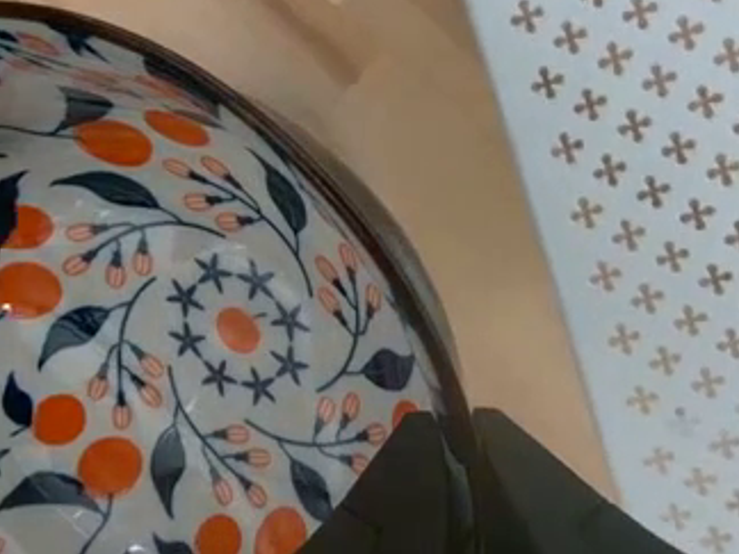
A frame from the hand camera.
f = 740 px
What's the z-distance of the spot at pixel <642, 370> from the camera? Tell me briefly. -> It's 179 millimetres away.
More than 82 millimetres between the camera and the spot at pixel <119, 233>? Write 1 for yes and 0 for no. -> 1
What's the camera depth reading for the spot at pixel <21, 356>? Tell me briefly. -> The depth is 161 millimetres.
Depth estimate for the spot at pixel <550, 35>, please. Tell me briefly. -> It's 174 millimetres away.
Could you estimate how far the spot at pixel <514, 85> is from the camera? Tell me briefly. -> The spot at pixel <514, 85> sits about 178 millimetres away.
